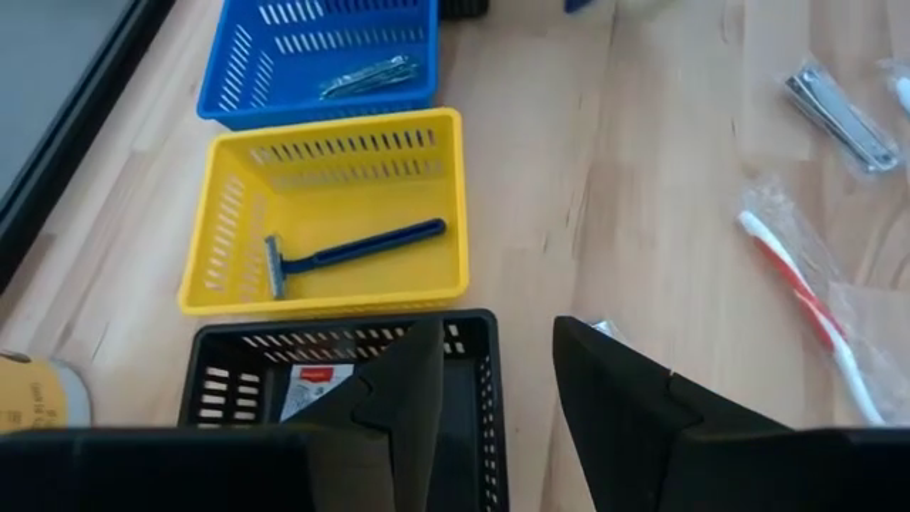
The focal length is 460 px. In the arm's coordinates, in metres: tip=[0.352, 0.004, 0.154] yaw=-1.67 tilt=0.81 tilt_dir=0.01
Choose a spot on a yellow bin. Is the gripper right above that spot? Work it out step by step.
Yellow bin: at (320, 184)
Going straight down, the gripper lands at: (509, 410)
Gap right in the picture ~ -0.121 m
Gap up in the picture ~ 0.154 m
Picture right, in the arm's axes = (cos(yaw), sin(yaw)) = (cos(-1.67), sin(-1.67)) = (-0.099, -0.995)
Picture up, in the arm's axes = (-sin(yaw), cos(yaw)) = (0.995, -0.099)
Move = gap right * picture right + gap up * picture up = -0.121 * (-0.099, -0.995) + 0.154 * (0.995, -0.099) = (0.165, 0.105) m
New position = tip + move = (0.352, 0.004) + (0.165, 0.105) = (0.517, 0.109) m
Length of the move = sqrt(0.165**2 + 0.105**2) = 0.196 m
Lined up (within 0.02 m)? 0.196 >= 0.02, so no
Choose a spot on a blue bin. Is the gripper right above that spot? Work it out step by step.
Blue bin: at (292, 43)
Going straight down, the gripper lands at: (509, 410)
Gap right in the picture ~ -0.157 m
Gap up in the picture ~ 0.281 m
Picture right, in the arm's axes = (cos(yaw), sin(yaw)) = (cos(-1.67), sin(-1.67)) = (-0.099, -0.995)
Picture up, in the arm's axes = (-sin(yaw), cos(yaw)) = (0.995, -0.099)
Move = gap right * picture right + gap up * picture up = -0.157 * (-0.099, -0.995) + 0.281 * (0.995, -0.099) = (0.295, 0.128) m
New position = tip + move = (0.352, 0.004) + (0.295, 0.128) = (0.647, 0.132) m
Length of the move = sqrt(0.295**2 + 0.128**2) = 0.322 m
Lined up (within 0.02 m)? 0.322 >= 0.02, so no
